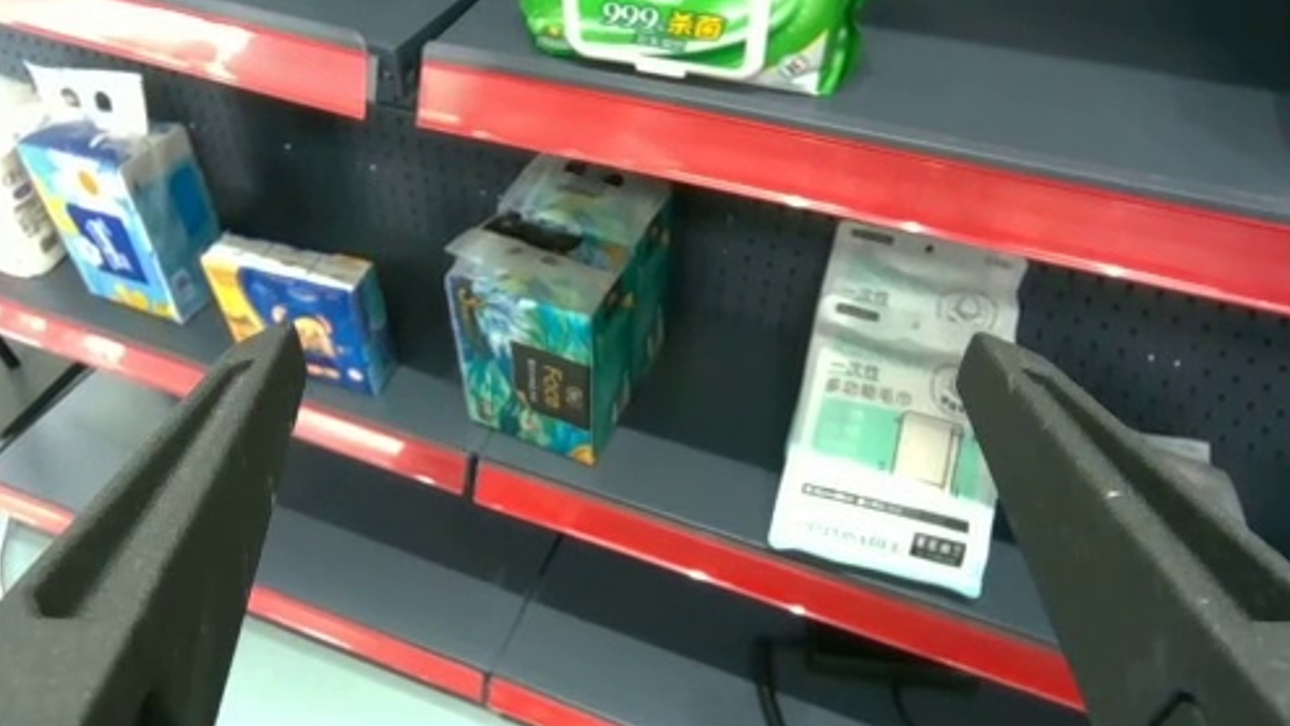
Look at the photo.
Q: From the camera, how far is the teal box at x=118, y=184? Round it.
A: ~76 centimeters
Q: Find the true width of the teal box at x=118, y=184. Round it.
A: ~15 centimeters
